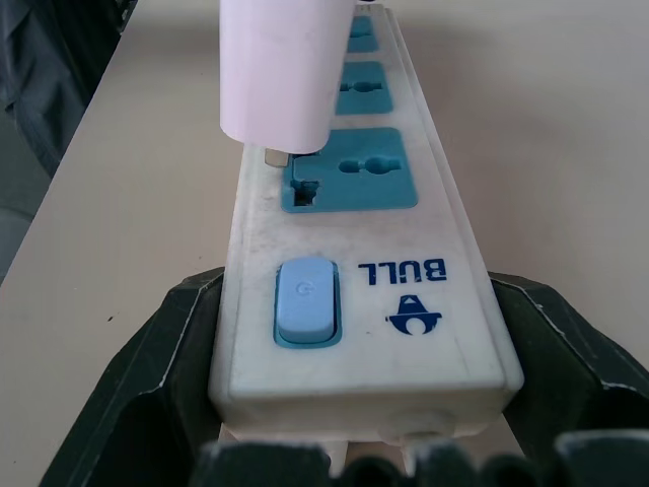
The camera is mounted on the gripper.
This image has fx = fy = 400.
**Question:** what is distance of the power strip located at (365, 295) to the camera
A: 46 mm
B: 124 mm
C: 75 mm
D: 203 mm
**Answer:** C: 75 mm

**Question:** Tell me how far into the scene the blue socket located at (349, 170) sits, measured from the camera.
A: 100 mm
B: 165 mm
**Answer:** A: 100 mm

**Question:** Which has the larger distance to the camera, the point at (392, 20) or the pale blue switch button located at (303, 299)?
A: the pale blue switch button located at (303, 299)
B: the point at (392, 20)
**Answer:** B: the point at (392, 20)

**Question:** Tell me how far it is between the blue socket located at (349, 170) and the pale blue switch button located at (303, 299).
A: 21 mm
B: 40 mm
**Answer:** B: 40 mm

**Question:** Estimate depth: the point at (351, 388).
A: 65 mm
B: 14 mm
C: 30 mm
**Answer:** A: 65 mm

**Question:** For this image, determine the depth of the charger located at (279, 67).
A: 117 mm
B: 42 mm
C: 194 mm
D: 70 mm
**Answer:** D: 70 mm

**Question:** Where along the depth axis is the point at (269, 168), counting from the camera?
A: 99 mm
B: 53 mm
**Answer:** A: 99 mm

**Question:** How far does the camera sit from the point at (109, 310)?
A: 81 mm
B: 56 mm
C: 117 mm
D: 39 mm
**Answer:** C: 117 mm

